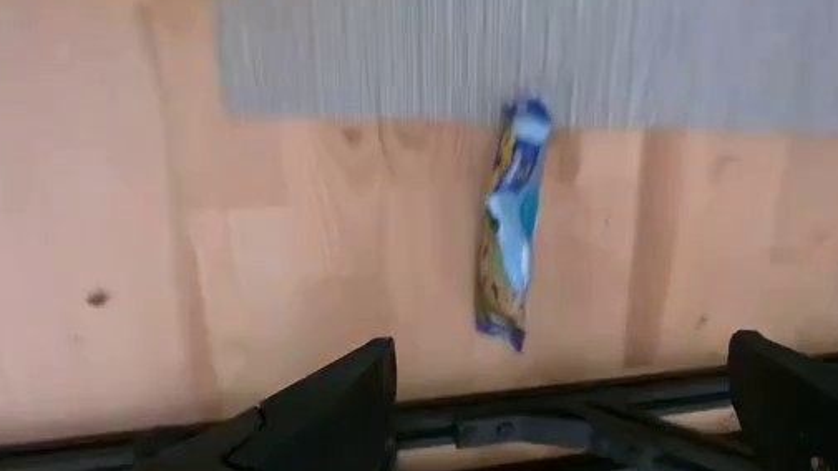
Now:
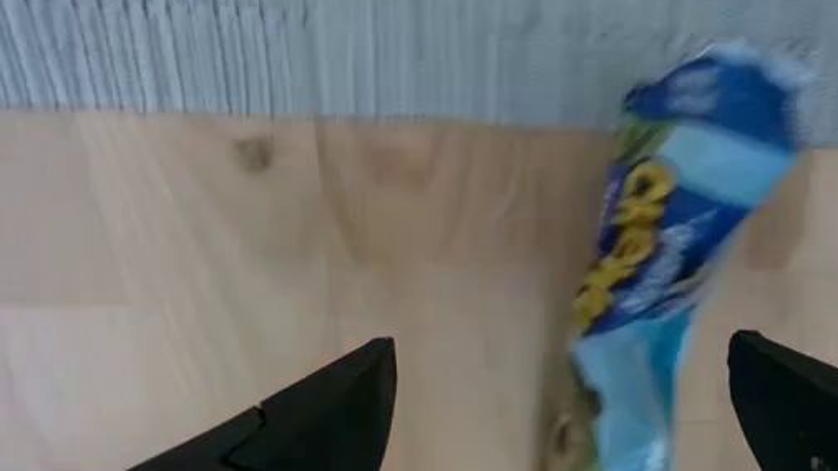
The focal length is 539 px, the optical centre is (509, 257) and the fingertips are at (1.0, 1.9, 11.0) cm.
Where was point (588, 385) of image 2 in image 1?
[493, 217]
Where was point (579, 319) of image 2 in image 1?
[489, 189]
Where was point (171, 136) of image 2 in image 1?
[317, 129]
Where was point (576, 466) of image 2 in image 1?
[492, 257]
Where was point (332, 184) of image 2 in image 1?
[384, 148]
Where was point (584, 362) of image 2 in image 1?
[492, 207]
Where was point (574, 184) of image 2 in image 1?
[483, 145]
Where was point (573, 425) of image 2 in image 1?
[489, 241]
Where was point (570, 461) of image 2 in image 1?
[489, 258]
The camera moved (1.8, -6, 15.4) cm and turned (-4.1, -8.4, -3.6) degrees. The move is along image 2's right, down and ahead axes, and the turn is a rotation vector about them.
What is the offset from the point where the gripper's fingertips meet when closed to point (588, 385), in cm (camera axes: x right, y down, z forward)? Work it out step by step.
Match in image 1: (493, 217)
Lens distortion: small
Without the rotation = (493, 217) rotated by (4.1, 8.4, 3.6) degrees = (576, 179)
Parallax in y = 179 - 385 = -206 px
Pixels from centre = 179 - 257 = -78 px
Depth = (focal length * move down - pixels from centre * move ahead) / parallax = (539 * (-6) - (-78) * 15.4) / (-206) = (-3234 - (-1201.2)) / (-206) = -2032.8 / (-206) = 9.9 cm
Right of the camera = (x - centre x) * depth / focal length = (588 - 509) * 9.9 / 539 = 1.5 cm
Down from the camera = (y - centre y) * depth / focal length = (385 - 257) * 9.9 / 539 = 2.4 cm
From the fingertips = (right, down, depth) - fingertips = (1.5, 2.4, 9.9) - (1.0, 1.9, 11.0) = (0.5, 0.5, -1.1) cm
Between the fingers? yes
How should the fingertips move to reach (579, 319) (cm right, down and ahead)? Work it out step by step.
Match in image 1: (489, 189)
Lens distortion: small
Without the rotation = (489, 189) rotated by (4.1, 8.4, 3.6) degrees = (574, 150)
Parallax in y = 150 - 319 = -169 px
Pixels from centre = 150 - 257 = -107 px
Depth = (focal length * move down - pixels from centre * move ahead) / parallax = (539 * (-6) - (-107) * 15.4) / (-169) = (-3234 - (-1647.8)) / (-169) = -1586.2 / (-169) = 9.4 cm
Right of the camera = (x - centre x) * depth / focal length = (579 - 509) * 9.4 / 539 = 1.2 cm
Down from the camera = (y - centre y) * depth / focal length = (319 - 257) * 9.4 / 539 = 1.1 cm
From the fingertips = (right, down, depth) - fingertips = (1.2, 1.1, 9.4) - (1.0, 1.9, 11.0) = (0.2, -0.8, -1.6) cm
Between the fingers? maybe
